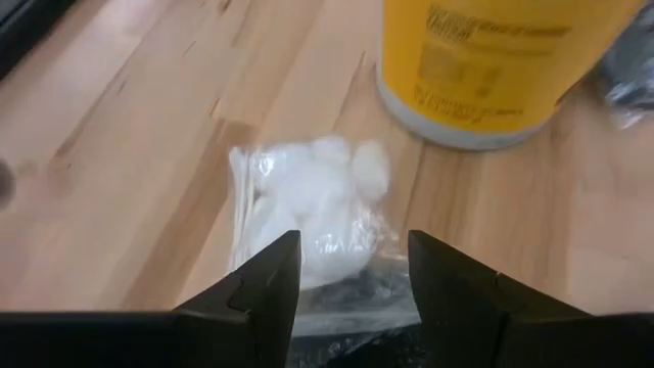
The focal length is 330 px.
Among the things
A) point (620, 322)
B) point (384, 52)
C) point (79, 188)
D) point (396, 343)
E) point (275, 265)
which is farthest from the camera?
point (79, 188)

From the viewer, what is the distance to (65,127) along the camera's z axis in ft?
0.750

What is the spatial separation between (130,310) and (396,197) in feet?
0.502

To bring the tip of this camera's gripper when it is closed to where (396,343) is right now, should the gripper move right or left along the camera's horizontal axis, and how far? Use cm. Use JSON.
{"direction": "right", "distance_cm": 2.0}

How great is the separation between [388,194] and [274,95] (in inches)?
4.04

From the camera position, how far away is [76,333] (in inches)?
1.34

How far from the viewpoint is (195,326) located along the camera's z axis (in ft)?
0.118

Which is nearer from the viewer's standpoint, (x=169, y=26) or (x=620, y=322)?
(x=620, y=322)

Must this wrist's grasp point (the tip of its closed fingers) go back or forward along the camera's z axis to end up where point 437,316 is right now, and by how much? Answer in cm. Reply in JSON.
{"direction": "back", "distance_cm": 2.6}

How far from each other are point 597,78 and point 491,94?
98 millimetres

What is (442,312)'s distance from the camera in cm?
8.1

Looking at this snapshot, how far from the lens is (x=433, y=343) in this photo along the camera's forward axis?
8.7cm

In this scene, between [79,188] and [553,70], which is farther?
[79,188]

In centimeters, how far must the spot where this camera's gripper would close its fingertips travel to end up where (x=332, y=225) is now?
4.2

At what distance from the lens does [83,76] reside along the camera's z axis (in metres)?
0.250

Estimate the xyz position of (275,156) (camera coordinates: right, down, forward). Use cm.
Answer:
(-2.9, -1.7, 18.0)

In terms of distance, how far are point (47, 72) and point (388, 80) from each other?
0.267 meters

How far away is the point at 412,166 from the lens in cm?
18.4

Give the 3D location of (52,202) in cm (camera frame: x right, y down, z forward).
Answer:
(-17.0, 1.0, 20.2)

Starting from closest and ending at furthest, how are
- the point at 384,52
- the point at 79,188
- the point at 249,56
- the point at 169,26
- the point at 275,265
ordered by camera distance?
the point at 275,265
the point at 384,52
the point at 79,188
the point at 249,56
the point at 169,26

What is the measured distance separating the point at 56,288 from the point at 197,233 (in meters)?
0.081

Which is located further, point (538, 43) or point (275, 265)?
point (538, 43)

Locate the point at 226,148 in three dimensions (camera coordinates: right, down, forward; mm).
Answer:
(-64, -24, 205)

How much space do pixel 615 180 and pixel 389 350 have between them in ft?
0.469

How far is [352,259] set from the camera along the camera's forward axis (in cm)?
14.5

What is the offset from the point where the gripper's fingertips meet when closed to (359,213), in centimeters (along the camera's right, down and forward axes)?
(0.4, -0.7, 4.6)

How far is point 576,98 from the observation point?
190mm
